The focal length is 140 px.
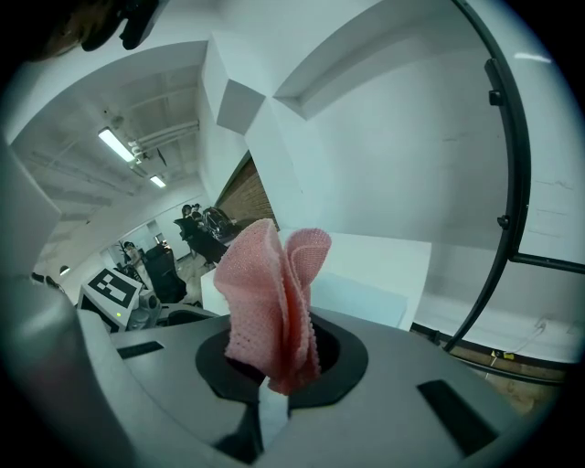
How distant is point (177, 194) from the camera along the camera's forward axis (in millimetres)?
4162

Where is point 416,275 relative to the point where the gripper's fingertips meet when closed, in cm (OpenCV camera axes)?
(30.0, 4.1, 14.1)

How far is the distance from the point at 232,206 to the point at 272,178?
2268 millimetres

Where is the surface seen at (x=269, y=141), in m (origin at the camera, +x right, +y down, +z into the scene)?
(-0.115, -0.510, 0.661)

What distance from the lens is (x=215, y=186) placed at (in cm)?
270.5

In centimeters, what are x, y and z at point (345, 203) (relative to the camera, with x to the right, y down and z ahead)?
(29.2, -16.9, 69.9)

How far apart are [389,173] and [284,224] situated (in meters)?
0.699

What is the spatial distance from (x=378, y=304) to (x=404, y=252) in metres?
0.202

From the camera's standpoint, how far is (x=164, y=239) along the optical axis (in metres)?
4.185

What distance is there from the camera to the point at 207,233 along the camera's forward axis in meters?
1.247

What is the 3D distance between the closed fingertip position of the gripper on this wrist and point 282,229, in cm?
83.1

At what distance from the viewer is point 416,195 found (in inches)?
15.96

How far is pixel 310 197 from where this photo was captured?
0.686 meters

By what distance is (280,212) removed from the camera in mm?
947

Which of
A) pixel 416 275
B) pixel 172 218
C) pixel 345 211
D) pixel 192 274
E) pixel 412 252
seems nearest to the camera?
pixel 416 275

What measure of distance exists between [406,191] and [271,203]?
2.683 feet

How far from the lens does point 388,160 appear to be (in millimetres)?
435

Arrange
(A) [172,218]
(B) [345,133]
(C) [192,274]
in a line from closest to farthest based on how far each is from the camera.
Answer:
(B) [345,133], (C) [192,274], (A) [172,218]

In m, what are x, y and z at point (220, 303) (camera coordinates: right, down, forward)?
(-0.233, 0.232, 0.406)

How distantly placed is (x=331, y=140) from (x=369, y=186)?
0.293 meters

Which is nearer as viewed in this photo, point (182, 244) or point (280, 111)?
point (280, 111)

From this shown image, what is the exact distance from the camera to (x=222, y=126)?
74.2 centimetres

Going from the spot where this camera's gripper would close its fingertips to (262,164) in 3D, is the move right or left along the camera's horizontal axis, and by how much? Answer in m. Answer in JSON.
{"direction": "left", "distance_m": 0.171}

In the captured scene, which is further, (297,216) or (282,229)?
(282,229)

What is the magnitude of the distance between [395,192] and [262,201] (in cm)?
134.4

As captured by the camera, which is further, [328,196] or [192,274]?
[192,274]

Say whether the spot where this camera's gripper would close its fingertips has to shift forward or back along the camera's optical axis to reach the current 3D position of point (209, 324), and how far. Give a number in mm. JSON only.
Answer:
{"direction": "back", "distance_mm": 38}
